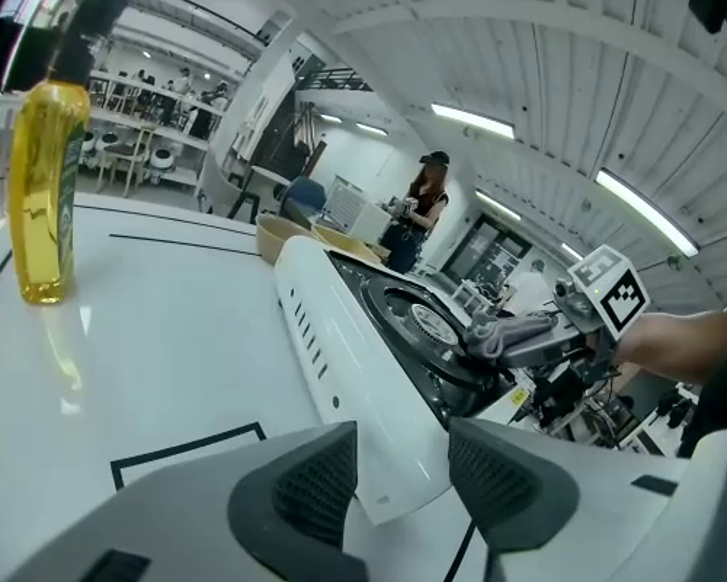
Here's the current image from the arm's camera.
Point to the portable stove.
(349, 355)
